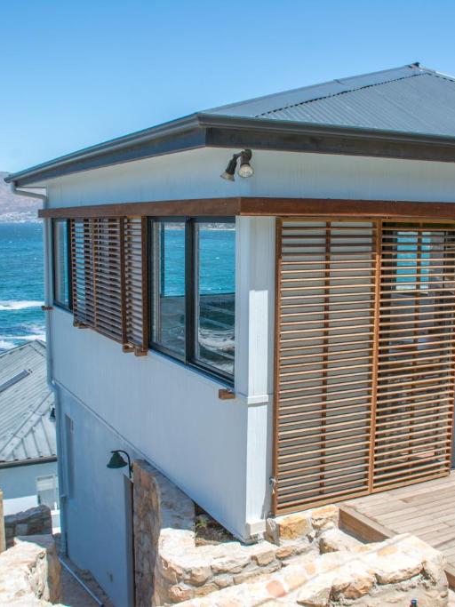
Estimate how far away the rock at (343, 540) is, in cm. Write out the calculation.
Edge pixels: (319, 549), (363, 543)
True size ≈ 36.7 cm
Size in pixels = √((363 − 319)² + (549 − 543)²) = 44 px
Focal length ≈ 650 px
Depth = focal length × true size / size in pixels = 650 × 36.7 / 44 = 542.2 cm
